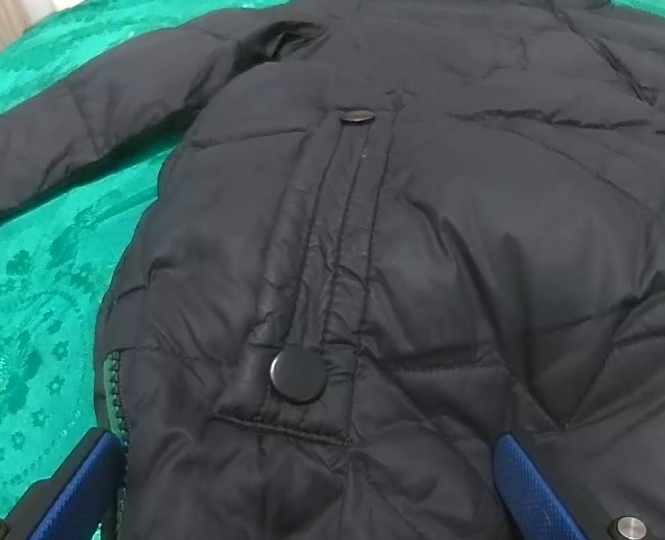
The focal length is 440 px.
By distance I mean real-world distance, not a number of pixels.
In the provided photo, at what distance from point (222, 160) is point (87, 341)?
97mm

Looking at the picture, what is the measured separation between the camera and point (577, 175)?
0.14m

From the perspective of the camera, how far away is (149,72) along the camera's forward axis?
264 mm

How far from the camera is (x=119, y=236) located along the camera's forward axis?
0.658 feet

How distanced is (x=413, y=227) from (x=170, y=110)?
7.17 inches

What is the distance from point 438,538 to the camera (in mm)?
88

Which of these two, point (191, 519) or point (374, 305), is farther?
point (374, 305)

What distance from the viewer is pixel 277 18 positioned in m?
0.29

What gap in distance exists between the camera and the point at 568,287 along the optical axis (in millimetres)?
109

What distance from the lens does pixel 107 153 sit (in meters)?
0.24

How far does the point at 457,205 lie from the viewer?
0.14 meters

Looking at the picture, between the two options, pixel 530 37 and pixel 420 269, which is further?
pixel 530 37

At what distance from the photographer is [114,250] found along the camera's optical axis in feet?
0.64

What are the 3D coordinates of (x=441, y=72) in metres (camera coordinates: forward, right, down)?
(0.234, 0.064, -0.116)

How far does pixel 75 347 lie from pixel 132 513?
3.79 inches

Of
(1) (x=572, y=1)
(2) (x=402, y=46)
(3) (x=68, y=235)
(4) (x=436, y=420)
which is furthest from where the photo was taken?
(1) (x=572, y=1)

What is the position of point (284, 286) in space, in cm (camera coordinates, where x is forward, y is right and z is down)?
(13.1, -1.4, 0.5)

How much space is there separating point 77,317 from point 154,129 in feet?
0.42

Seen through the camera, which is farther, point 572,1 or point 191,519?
point 572,1

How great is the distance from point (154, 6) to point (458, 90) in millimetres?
574

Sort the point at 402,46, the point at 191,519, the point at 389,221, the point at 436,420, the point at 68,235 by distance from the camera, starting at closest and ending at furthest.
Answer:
the point at 191,519
the point at 436,420
the point at 389,221
the point at 68,235
the point at 402,46

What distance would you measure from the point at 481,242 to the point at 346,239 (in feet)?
0.14

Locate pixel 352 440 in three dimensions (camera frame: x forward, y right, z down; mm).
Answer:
(104, 5, 42)
